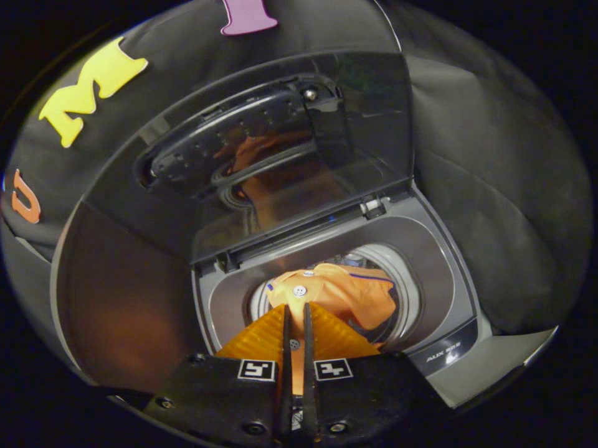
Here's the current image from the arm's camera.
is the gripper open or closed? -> nearly closed, with a thin gap
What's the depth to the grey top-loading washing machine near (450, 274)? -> 165 mm
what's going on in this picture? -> a gripper is reaching toward an orange piece of clothing in a top-loading washing machine with its lid up, with colorful letters on the dark fabric behind it.
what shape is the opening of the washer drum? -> round
